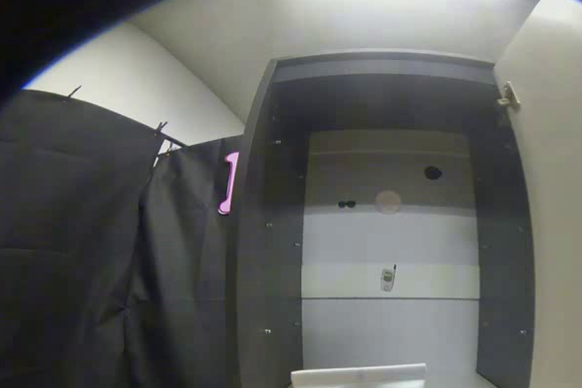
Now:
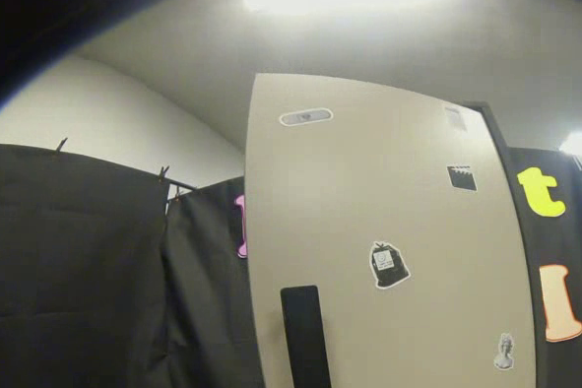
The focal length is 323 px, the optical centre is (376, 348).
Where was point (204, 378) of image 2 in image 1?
[160, 339]
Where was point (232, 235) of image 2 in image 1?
[216, 192]
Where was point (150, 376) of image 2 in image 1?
[102, 332]
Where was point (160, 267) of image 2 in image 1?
[135, 215]
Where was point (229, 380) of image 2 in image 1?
[187, 344]
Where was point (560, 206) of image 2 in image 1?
hidden
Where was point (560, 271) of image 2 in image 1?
hidden
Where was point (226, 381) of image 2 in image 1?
[184, 345]
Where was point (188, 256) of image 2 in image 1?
[167, 206]
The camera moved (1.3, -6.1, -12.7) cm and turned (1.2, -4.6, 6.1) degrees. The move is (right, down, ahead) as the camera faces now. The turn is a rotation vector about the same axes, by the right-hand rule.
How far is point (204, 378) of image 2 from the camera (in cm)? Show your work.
Match in image 1: (160, 339)
Lens distortion: too large to triangulate
Depth by eye ≈ 92.4 cm
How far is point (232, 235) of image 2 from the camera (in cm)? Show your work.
Match in image 1: (216, 192)
Lens distortion: too large to triangulate
Depth by eye ≈ 101.8 cm
